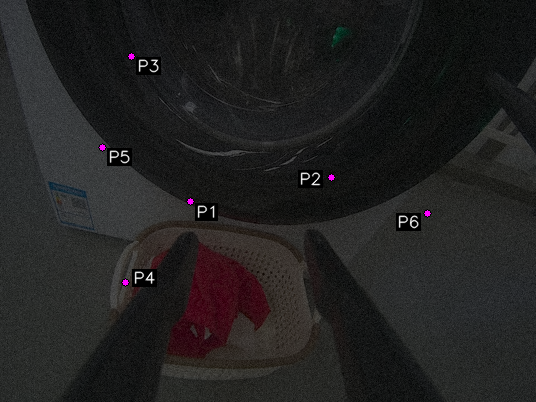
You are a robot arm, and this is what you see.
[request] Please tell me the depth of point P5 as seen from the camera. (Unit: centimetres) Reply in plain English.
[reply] 39 cm from the camera.
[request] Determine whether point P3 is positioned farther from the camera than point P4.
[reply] no
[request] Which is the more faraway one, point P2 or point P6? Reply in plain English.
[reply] The more distant is point P6.
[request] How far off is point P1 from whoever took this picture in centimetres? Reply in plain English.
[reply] 40 cm or so.
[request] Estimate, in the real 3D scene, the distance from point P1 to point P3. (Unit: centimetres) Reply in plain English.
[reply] Straight line: 20 cm.
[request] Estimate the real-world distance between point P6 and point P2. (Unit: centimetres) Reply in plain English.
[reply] Just about 79 cm.
